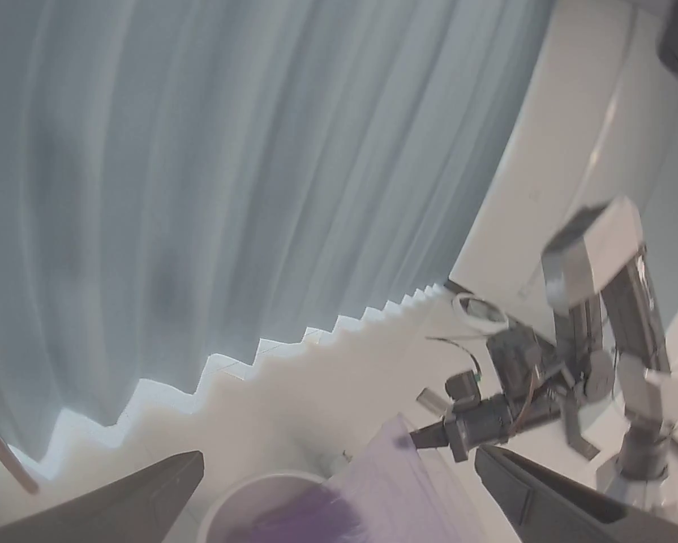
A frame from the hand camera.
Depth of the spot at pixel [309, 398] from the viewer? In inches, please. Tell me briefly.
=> About 32.3 inches.
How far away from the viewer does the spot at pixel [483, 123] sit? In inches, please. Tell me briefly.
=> Somewhere near 48.3 inches.
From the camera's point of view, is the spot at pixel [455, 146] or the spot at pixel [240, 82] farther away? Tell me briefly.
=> Looks like the spot at pixel [455, 146].
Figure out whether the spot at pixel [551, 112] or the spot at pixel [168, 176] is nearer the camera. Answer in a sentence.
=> The spot at pixel [168, 176] is the nearer one.
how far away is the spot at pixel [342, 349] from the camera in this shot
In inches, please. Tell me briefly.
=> Roughly 44.1 inches from the viewpoint.
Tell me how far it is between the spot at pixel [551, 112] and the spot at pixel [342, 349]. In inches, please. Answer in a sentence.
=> My estimate is 76.3 inches.
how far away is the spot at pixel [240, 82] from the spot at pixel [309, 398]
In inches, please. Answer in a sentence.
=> It comes to 31.3 inches.
